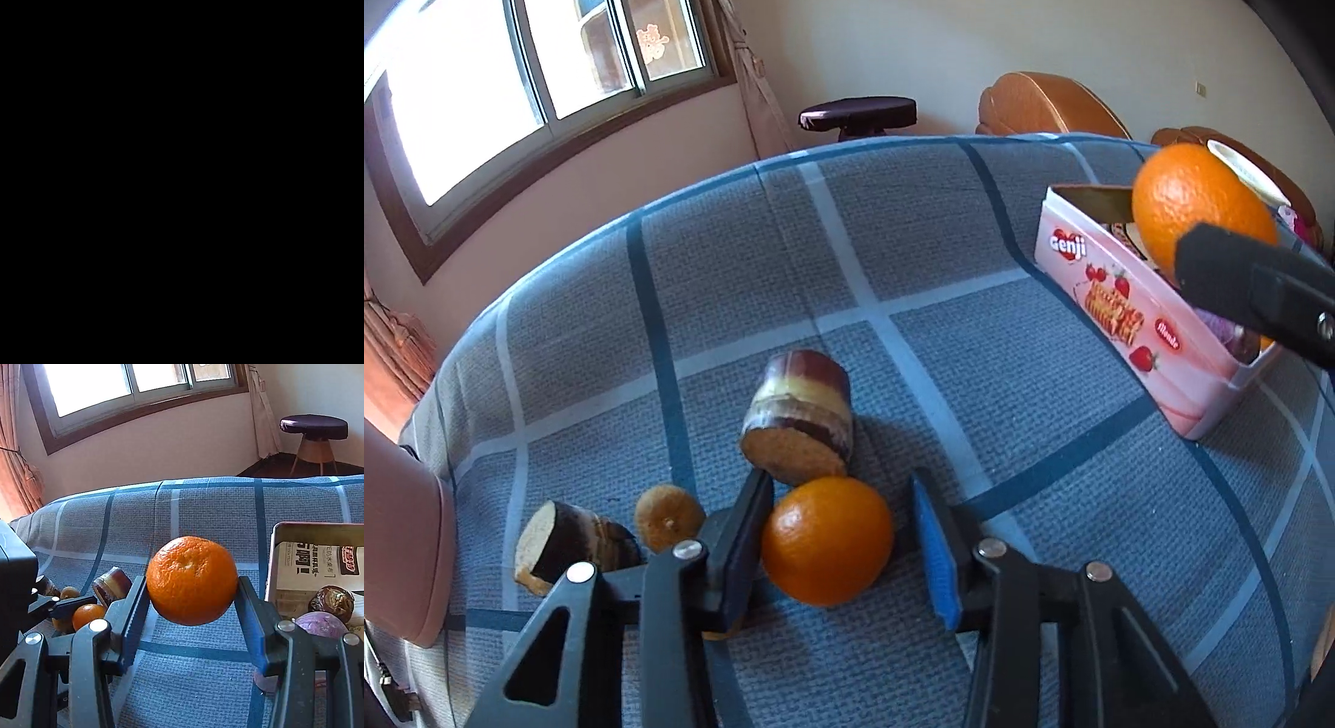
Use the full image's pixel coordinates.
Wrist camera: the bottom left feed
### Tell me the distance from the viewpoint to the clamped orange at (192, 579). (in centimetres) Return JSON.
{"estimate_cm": 9.9}

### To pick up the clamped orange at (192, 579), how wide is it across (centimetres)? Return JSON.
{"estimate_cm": 4.5}

